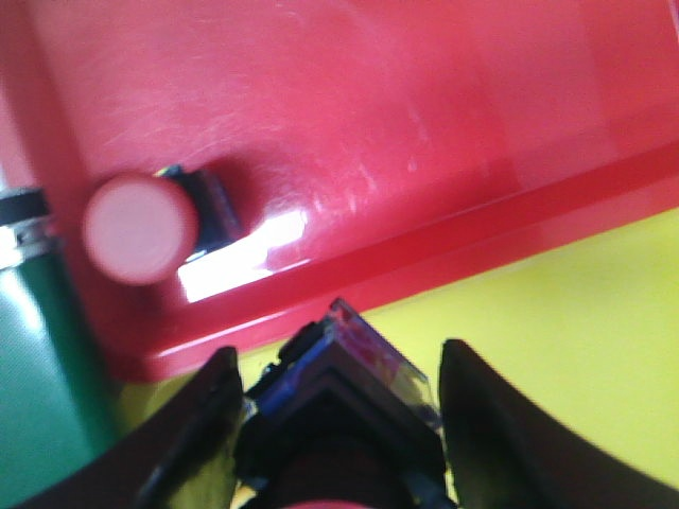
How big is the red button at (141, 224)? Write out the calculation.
Physical size ≈ 3.8 cm
Endpoints: (141, 174), (141, 284)
Size in pixels = 284 − 174 = 110 px
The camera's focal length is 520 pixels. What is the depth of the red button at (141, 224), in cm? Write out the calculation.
Distance from the camera = focal length × physical size ÷ size in pixels = 520 × 3.8 ÷ 110 = 18.0 cm
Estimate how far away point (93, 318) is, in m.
0.22
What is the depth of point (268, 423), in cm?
9.8
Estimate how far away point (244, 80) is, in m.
0.25
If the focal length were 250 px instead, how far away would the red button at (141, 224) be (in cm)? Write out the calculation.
Distance from the camera = focal length × physical size ÷ size in pixels = 250 × 3.8 ÷ 110 = 8.6 cm
